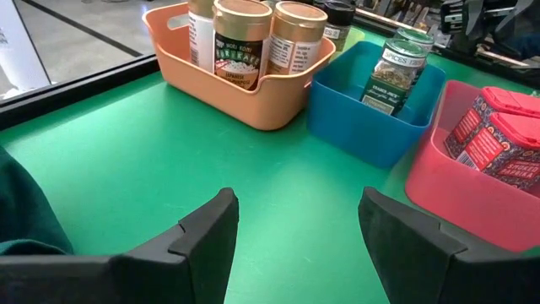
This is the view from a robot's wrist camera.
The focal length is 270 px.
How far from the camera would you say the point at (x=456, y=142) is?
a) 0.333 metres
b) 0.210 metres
a
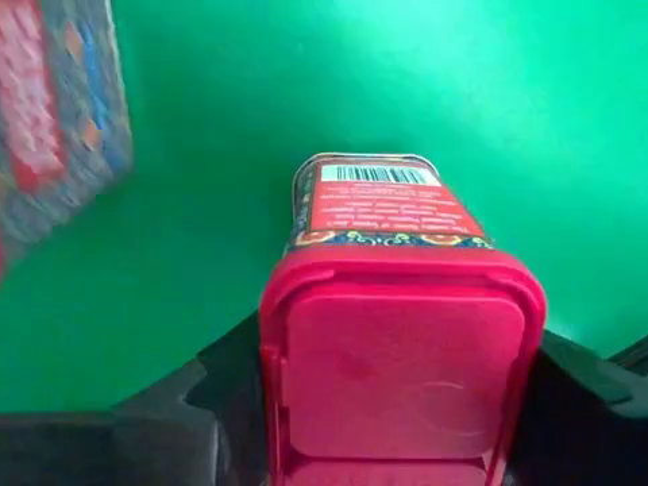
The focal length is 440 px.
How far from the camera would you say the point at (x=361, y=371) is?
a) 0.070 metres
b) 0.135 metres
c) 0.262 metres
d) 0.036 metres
a
